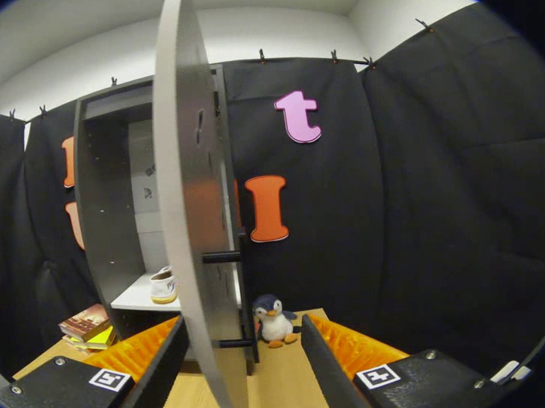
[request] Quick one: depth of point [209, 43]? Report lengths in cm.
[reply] It's about 94.7 centimetres away.
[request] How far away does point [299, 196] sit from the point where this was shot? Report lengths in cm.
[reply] Point [299, 196] sits about 93.8 centimetres away.
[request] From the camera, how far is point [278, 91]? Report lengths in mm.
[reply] I'd say 918 millimetres.
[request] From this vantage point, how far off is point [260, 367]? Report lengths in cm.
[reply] Point [260, 367] sits about 57.6 centimetres away.
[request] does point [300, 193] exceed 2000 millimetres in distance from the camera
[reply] no
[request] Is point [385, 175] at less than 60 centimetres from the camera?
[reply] no
